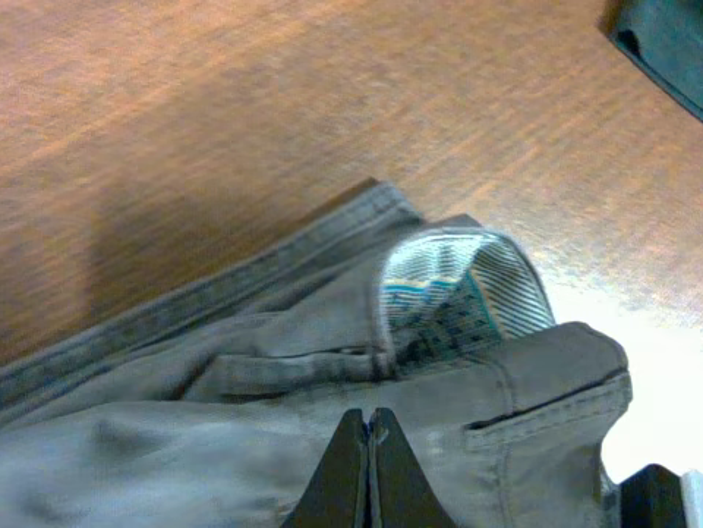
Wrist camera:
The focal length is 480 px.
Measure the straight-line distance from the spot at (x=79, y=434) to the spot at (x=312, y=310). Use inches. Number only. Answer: 3.1
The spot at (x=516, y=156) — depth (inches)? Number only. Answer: 8.5
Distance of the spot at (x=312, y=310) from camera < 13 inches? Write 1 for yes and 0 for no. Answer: 1
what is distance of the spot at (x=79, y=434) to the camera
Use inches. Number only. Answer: 5.8
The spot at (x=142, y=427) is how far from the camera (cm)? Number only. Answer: 15.0
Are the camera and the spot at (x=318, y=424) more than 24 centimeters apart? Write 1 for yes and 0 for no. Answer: 0
